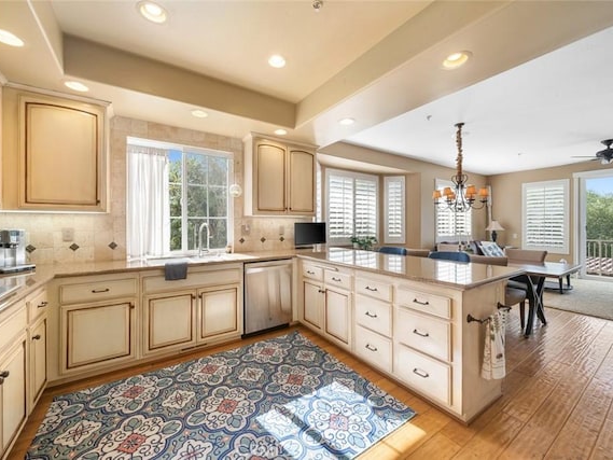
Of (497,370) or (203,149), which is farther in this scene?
(203,149)

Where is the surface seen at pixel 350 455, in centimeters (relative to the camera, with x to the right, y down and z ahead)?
(25, 127, 147)

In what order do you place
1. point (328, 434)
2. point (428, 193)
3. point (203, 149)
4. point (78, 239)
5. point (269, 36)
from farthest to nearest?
1. point (428, 193)
2. point (203, 149)
3. point (78, 239)
4. point (269, 36)
5. point (328, 434)

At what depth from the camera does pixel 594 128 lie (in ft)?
12.9

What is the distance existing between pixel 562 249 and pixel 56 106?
9.37 metres

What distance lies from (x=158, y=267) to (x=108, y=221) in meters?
0.85

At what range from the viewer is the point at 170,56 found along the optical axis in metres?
2.22

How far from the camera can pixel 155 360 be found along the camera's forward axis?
8.23 feet

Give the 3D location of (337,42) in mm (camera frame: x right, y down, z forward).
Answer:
(246, -1455, 2032)

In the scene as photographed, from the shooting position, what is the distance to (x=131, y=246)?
288cm

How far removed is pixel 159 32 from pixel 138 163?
4.65 ft

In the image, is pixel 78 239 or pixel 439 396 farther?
pixel 78 239

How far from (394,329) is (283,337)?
55.3 inches

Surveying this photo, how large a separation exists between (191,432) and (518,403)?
7.48 ft

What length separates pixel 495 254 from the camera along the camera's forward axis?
4866mm

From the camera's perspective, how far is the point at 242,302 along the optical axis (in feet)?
9.61

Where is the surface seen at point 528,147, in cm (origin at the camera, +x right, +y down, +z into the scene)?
(424, -158, 491)

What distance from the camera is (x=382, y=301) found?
2.16 meters

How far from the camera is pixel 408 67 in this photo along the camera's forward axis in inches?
71.9

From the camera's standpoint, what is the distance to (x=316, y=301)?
2.99m

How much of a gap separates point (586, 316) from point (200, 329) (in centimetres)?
513

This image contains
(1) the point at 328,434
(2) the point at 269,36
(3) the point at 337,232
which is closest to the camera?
(1) the point at 328,434

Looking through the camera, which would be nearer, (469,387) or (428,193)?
(469,387)
